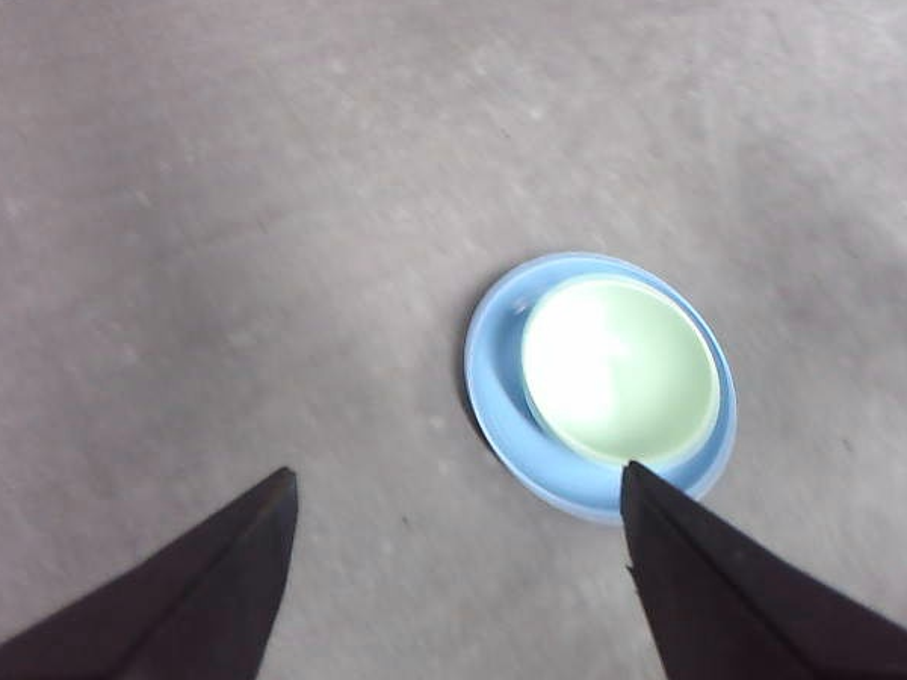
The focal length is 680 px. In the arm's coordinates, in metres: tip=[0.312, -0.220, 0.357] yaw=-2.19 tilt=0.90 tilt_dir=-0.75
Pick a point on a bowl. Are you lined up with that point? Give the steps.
Bowl: pixel (620, 369)
Where the gripper would land, going straight down: (371, 652)
Offset right in the picture ~ 0.174 m
Offset up in the picture ~ 0.194 m
Picture right, in the arm's axes = (cos(yaw), sin(yaw)) = (cos(-2.19), sin(-2.19)) = (-0.580, -0.814)
Picture up, in the arm's axes = (-sin(yaw), cos(yaw)) = (0.814, -0.580)
Move = offset right * picture right + offset up * picture up = 0.174 * (-0.580, -0.814) + 0.194 * (0.814, -0.580) = (0.057, -0.254) m
Target = tip + move = (0.312, -0.220) + (0.057, -0.254) = (0.369, -0.474) m
Distance to move = sqrt(0.057**2 + (-0.254)**2) = 0.260 m
Lined up (within 0.02 m)? 0.260 >= 0.02, so no
